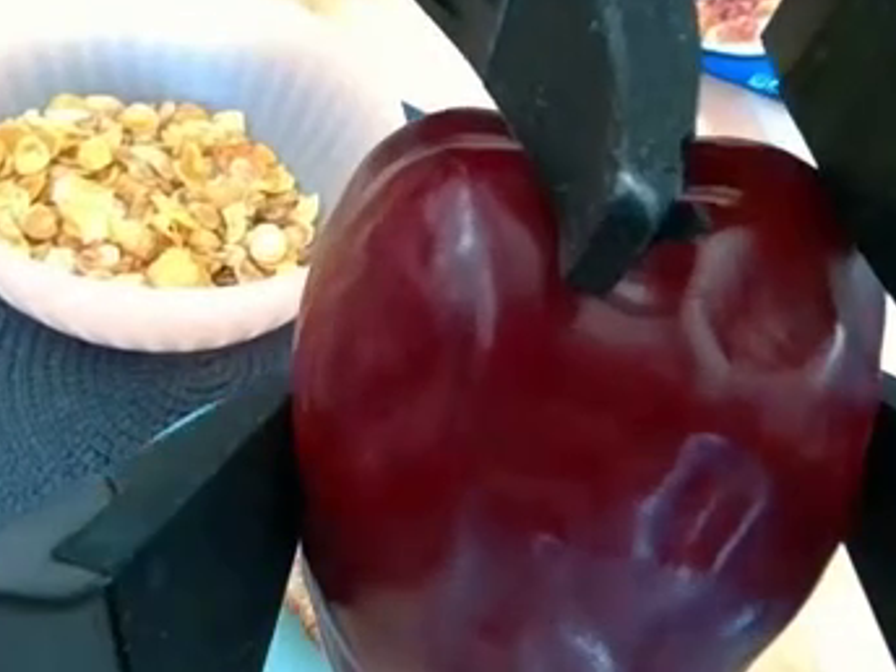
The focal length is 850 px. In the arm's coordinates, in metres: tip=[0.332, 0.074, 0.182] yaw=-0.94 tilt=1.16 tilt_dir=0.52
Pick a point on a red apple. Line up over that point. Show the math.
Red apple: pixel (584, 457)
Where the gripper would land: (543, 411)
Error right in the picture ~ -0.005 m (measured in the arm's xy plane; from this camera angle, the point appears right of the landing spot)
Error up in the picture ~ -0.021 m
Picture right, in the arm's axes = (cos(yaw), sin(yaw)) = (cos(-0.94), sin(-0.94)) = (0.590, -0.808)
Picture up, in the arm's axes = (-sin(yaw), cos(yaw)) = (0.808, 0.590)
Move = error right * picture right + error up * picture up = -0.005 * (0.590, -0.808) + (-0.021) * (0.808, 0.590) = (-0.020, -0.008) m
New position = tip + move = (0.332, 0.074) + (-0.020, -0.008) = (0.312, 0.066) m
Distance to move = sqrt((-0.020)**2 + (-0.008)**2) = 0.022 m
Already lined up (within 0.02 m)? 0.022 >= 0.02, so no
